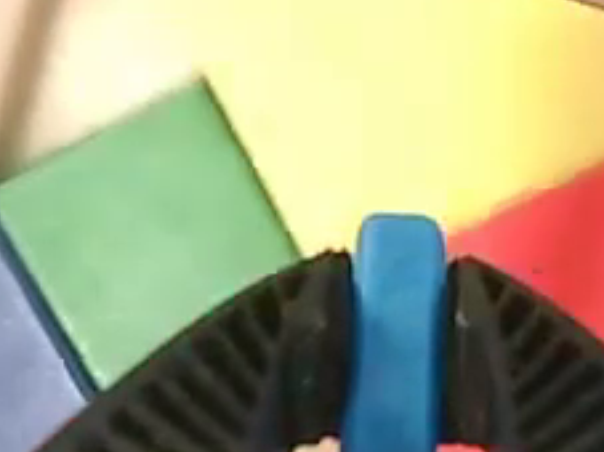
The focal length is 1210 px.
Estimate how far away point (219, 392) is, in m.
0.10
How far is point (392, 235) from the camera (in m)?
0.13
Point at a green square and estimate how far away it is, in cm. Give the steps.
Location: (142, 224)
Edge pixels: (41, 291), (254, 176)
Apparent size = √((254 − 41)² + (291 − 176)²) = 242 px
Actual size ≈ 3.7 cm
Distance from the camera = focal length × actual size / apparent size = 1210 × 3.7 / 242 = 18.5 cm
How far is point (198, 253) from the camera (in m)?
0.17
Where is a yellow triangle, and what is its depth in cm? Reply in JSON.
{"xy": [389, 75], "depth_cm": 17.0}
